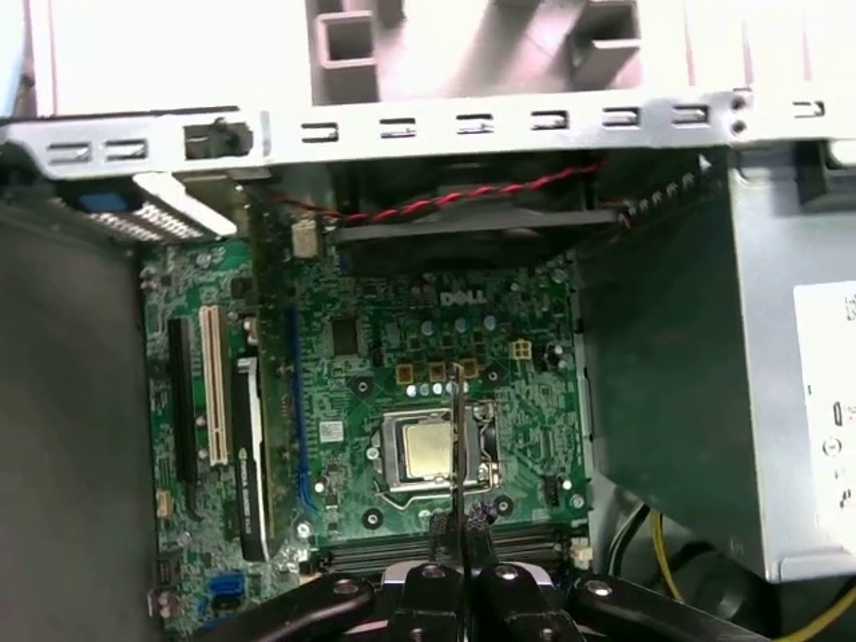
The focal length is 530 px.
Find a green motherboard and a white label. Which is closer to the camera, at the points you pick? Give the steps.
Green motherboard: pixel (343, 357), depth ≈ 30.3 cm
White label: pixel (824, 306), depth ≈ 17.2 cm
Compare the depths: 17.2 < 30.3
Closer to the camera: white label
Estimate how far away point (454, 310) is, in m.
0.308
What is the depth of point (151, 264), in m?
0.298
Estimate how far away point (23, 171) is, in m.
0.174
